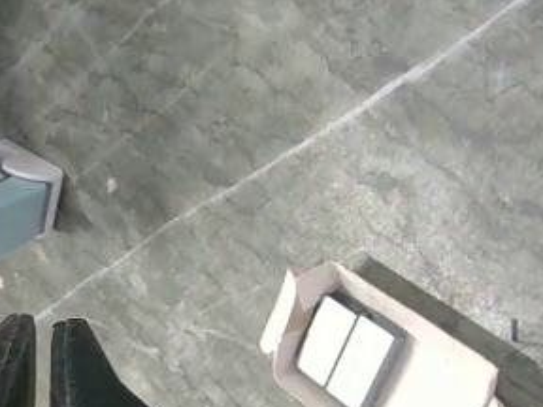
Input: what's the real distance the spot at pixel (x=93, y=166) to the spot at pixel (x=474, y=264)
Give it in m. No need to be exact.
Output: approx. 0.16 metres
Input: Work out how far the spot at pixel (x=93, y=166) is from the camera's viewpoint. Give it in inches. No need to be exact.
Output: approx. 13 inches
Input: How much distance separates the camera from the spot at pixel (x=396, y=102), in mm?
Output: approx. 242 millimetres
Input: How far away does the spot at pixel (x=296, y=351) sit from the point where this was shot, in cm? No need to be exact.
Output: approx. 26 centimetres
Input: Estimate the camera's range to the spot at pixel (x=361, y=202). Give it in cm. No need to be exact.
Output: approx. 25 centimetres
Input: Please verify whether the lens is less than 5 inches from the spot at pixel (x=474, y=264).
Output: nope
